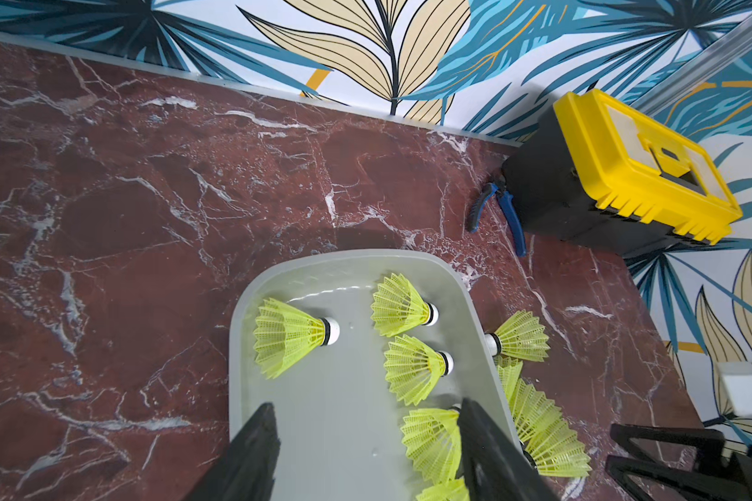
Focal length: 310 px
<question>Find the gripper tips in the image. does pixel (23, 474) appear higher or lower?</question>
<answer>lower</answer>
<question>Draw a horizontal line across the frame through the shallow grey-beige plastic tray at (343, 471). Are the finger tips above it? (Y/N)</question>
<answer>Y</answer>
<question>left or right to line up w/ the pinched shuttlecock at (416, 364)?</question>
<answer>right</answer>
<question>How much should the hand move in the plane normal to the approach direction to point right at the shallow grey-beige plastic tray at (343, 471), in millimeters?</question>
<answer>left 23 / down 222</answer>
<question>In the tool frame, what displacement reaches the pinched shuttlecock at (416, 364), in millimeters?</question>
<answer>right 52 / down 173 / forward 177</answer>
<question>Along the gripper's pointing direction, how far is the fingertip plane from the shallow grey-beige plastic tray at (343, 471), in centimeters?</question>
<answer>10.3</answer>
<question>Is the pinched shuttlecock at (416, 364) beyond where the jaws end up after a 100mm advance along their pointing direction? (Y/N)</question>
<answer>Y</answer>
